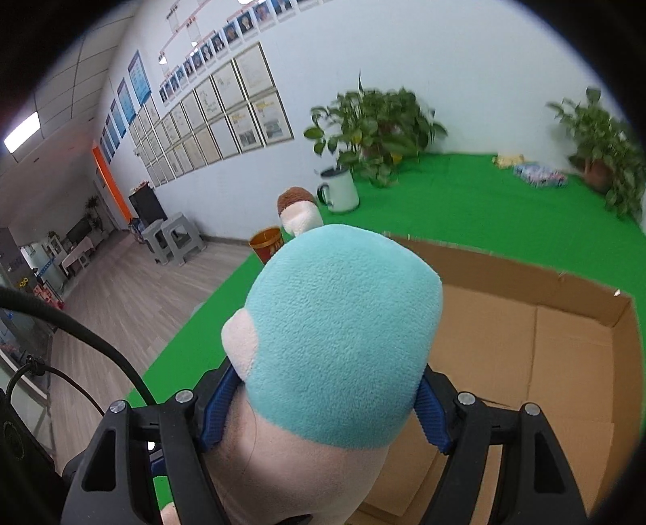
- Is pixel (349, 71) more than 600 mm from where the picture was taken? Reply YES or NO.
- YES
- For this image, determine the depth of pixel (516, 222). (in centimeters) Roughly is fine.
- 43 cm
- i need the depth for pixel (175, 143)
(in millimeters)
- 1739 mm
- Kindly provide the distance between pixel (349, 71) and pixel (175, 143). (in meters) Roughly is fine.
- 1.78 m
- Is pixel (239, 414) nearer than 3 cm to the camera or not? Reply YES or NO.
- NO
